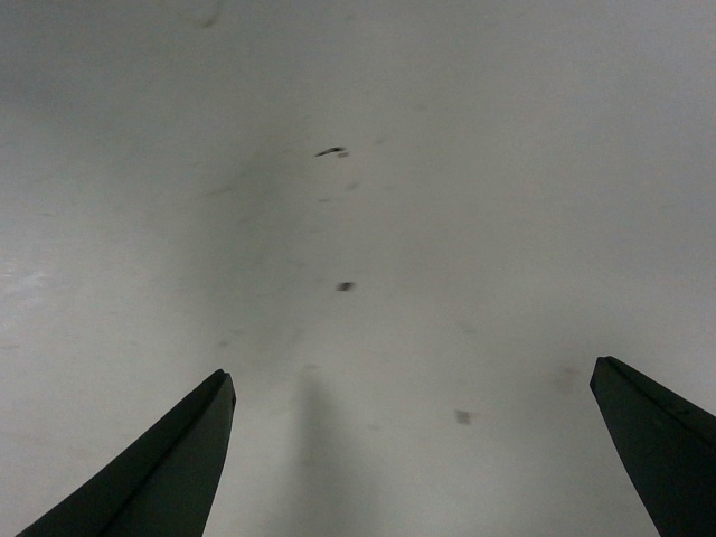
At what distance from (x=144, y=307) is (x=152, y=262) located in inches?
0.54

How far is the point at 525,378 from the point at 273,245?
101 millimetres

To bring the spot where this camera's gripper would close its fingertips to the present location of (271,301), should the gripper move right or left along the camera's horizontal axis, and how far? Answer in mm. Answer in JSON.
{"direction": "left", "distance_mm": 36}

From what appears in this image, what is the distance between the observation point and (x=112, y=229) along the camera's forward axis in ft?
0.441

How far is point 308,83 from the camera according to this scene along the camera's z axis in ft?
0.506

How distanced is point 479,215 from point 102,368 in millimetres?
135

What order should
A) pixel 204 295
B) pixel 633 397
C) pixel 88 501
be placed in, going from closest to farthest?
pixel 88 501 < pixel 633 397 < pixel 204 295

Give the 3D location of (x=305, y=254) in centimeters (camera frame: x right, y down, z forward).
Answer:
(-1.7, -0.6, 14.7)

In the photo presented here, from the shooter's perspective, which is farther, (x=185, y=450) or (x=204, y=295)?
(x=204, y=295)

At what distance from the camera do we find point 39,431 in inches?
5.03

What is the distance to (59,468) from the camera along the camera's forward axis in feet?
0.419

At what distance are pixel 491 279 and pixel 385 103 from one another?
0.245 feet

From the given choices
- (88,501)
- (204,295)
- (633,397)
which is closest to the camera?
(88,501)

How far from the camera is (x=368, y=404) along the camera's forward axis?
5.83 inches

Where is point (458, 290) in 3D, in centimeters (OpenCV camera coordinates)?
(3.6, 0.6, 16.0)

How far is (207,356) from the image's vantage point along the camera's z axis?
13.7cm

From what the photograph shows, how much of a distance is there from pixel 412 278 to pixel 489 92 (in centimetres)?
8.1

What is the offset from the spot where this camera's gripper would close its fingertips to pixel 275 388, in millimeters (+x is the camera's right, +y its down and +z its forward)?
(-34, 14, 42)

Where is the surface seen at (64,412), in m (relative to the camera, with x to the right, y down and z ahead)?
(-0.086, 0.040, 0.129)

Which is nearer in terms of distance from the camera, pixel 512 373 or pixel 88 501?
pixel 88 501

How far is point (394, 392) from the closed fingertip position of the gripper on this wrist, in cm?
5.3

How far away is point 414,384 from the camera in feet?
0.500

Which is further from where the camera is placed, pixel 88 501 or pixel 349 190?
pixel 349 190

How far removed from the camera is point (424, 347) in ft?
0.507

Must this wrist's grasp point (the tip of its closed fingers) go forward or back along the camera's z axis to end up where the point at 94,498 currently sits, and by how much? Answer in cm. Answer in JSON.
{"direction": "back", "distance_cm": 3.7}

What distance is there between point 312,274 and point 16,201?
0.298 feet

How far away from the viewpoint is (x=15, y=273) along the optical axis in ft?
0.425
